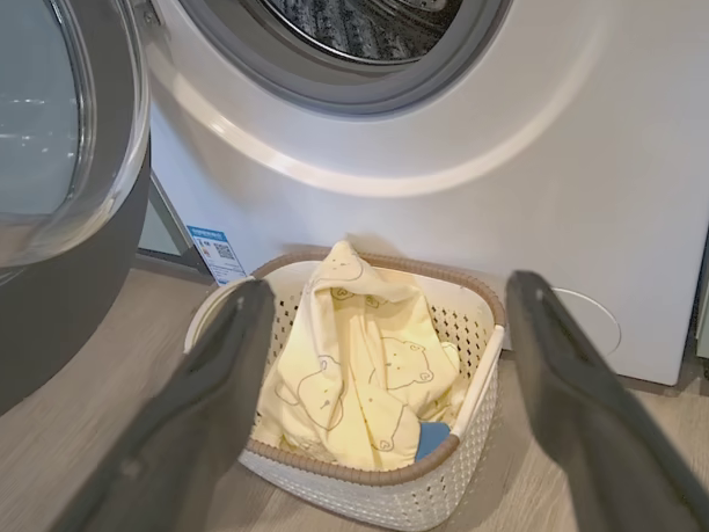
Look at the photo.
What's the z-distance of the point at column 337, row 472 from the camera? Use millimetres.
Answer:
approximately 454 mm
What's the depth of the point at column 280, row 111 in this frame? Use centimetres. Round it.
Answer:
approximately 56 cm
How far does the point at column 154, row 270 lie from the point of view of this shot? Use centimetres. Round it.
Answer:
approximately 101 cm
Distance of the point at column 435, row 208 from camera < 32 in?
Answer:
yes
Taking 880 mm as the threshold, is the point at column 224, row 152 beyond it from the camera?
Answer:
no
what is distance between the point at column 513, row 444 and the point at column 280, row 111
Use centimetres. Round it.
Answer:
approximately 42 cm
